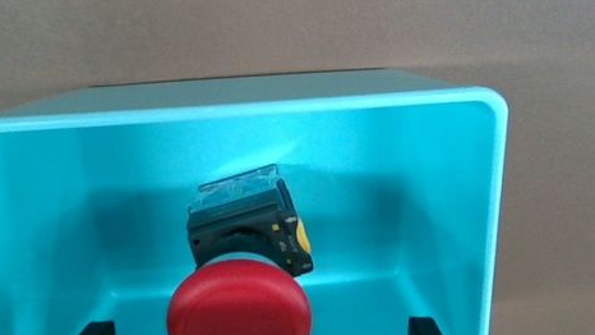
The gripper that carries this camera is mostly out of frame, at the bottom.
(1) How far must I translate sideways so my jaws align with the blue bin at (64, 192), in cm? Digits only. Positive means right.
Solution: -7.3
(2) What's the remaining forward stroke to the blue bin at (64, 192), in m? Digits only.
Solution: 0.017
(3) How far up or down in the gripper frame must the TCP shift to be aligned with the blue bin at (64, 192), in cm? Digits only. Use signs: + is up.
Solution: 4.3
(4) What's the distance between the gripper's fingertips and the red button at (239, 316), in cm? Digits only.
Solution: 4.2
